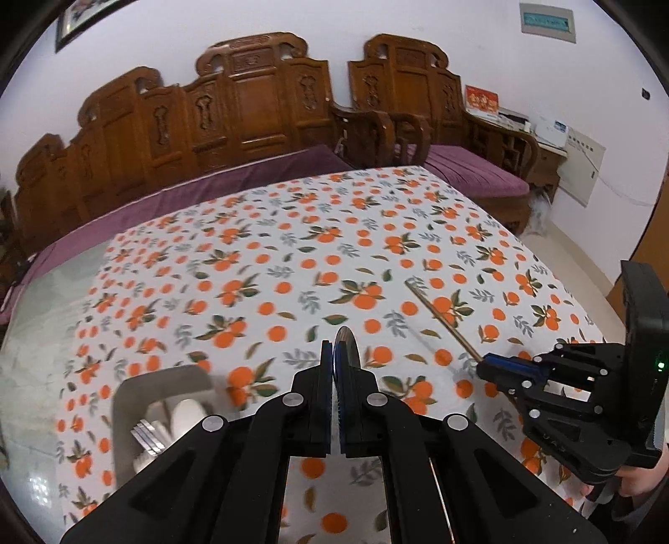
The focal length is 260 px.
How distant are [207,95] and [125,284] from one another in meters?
0.99

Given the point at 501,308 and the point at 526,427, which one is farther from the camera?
the point at 501,308

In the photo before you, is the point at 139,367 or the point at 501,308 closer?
the point at 139,367

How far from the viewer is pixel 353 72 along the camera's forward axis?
0.94 m

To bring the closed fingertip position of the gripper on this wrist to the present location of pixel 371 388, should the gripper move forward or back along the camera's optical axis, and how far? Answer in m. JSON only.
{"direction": "back", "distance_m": 0.042}

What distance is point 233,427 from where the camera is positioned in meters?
0.07

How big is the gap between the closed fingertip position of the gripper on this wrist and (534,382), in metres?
0.15

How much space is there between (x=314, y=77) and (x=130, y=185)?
1018 millimetres

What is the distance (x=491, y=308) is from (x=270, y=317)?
0.925 ft

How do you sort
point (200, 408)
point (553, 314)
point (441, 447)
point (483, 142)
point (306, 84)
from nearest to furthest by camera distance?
point (441, 447)
point (200, 408)
point (553, 314)
point (306, 84)
point (483, 142)

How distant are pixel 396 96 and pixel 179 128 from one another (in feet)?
3.52

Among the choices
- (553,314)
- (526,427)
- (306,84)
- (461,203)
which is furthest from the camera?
(306,84)

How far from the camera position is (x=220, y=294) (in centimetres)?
32.5

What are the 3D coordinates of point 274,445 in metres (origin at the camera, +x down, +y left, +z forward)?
(0.043, 0.016, 0.058)

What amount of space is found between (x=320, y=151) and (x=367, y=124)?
1.143 feet

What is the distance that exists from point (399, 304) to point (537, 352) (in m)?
0.20

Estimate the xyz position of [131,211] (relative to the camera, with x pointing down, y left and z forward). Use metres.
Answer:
(-0.315, 0.872, 0.817)

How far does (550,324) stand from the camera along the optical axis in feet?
0.87

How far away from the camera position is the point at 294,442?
66 millimetres

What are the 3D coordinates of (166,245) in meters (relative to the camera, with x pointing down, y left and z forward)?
(-0.076, 0.324, 0.417)

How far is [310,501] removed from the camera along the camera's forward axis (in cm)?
15.8

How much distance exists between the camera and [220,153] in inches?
38.37

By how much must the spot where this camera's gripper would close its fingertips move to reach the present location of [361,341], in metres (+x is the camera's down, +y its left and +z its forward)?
(0.026, -0.030, 0.142)

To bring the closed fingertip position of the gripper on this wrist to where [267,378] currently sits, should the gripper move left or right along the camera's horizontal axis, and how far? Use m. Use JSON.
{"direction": "left", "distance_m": 0.067}

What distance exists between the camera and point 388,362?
0.830ft

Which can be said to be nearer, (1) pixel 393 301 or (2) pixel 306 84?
(1) pixel 393 301

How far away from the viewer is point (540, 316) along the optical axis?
277 millimetres
